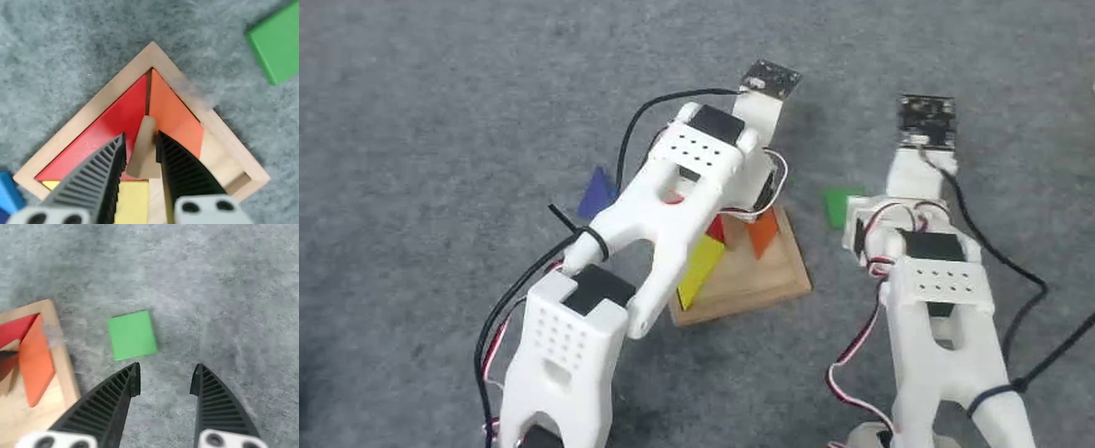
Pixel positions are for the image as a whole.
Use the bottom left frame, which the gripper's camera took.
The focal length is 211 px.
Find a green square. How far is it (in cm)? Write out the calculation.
Position in the image: (132, 334)
Endpoints: (110, 340), (154, 330)
Size in the image = √((154 - 110)² + (340 - 330)²) = 45 px
Actual size ≈ 3.8 cm
Depth = focal length · actual size / size in the image = 211 · 3.8 / 45 = 17.8 cm
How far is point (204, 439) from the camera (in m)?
0.07
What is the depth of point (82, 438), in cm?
7.3
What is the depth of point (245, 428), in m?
0.08
